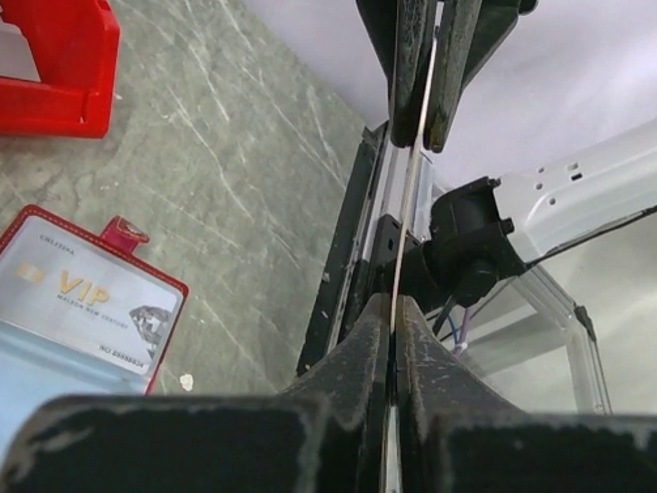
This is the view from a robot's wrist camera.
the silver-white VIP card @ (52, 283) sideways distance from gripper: left: 18.3 centimetres
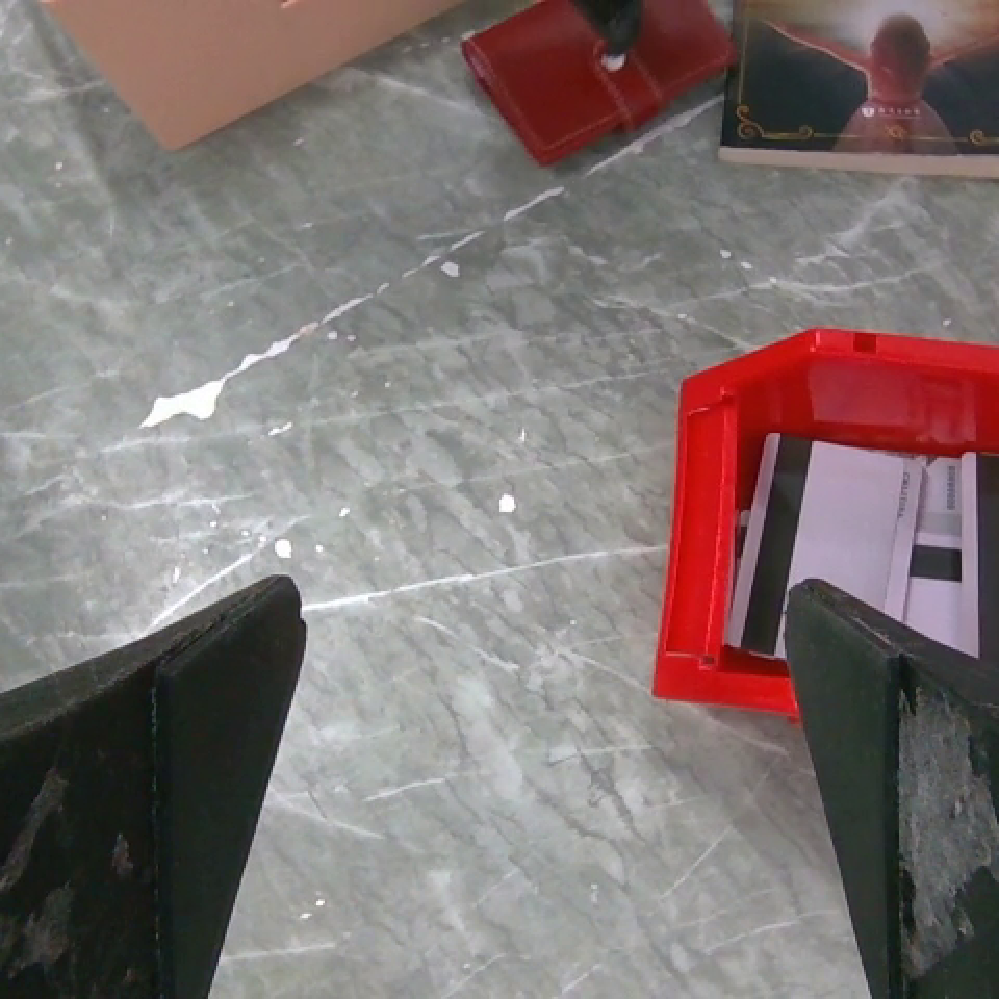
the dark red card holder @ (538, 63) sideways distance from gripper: left: 1.4 centimetres
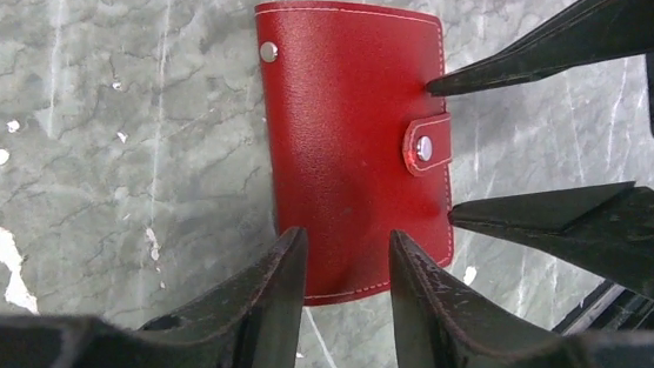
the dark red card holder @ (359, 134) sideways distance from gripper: right: 0.1 centimetres
